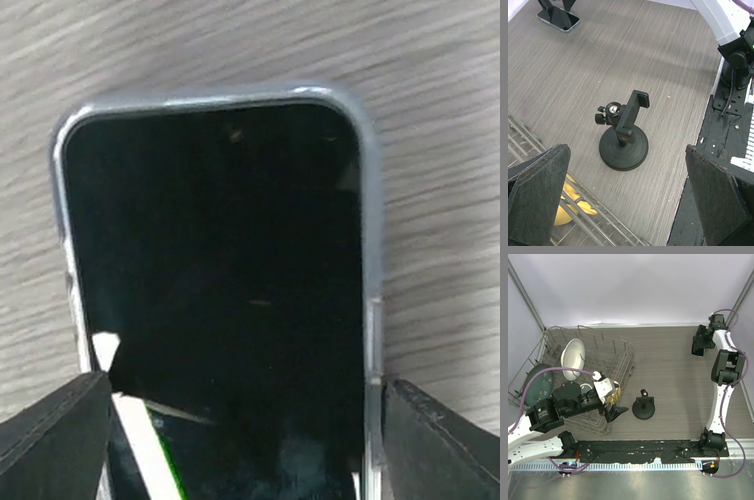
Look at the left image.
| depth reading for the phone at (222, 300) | 0.14 m |
